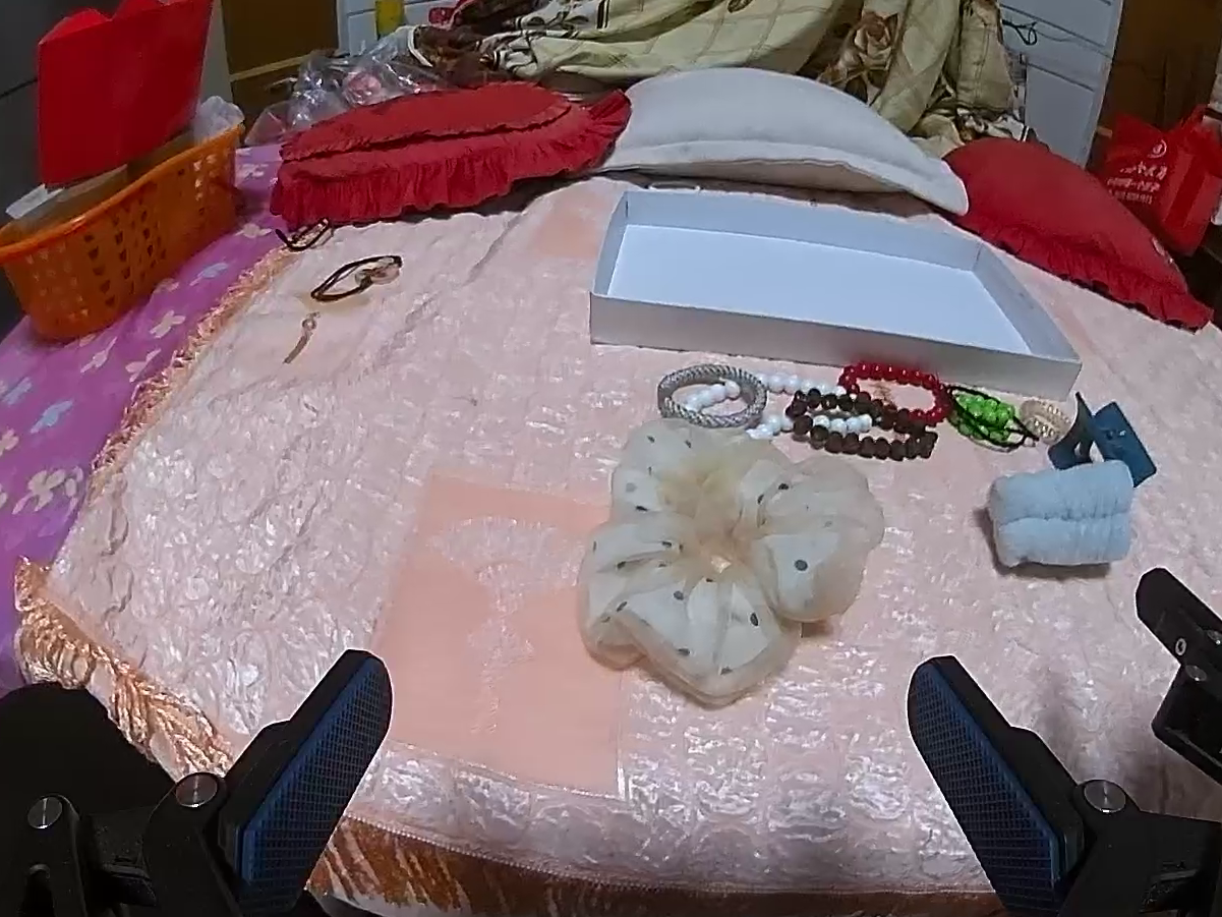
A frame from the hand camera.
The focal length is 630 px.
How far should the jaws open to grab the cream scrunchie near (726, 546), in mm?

About 94 mm, judging by the image.

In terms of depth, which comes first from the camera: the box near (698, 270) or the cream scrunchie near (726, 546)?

the cream scrunchie

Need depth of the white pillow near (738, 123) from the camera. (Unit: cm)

The white pillow near (738, 123) sits about 56 cm away.

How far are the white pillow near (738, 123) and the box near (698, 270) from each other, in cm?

Around 25 cm, point to point.

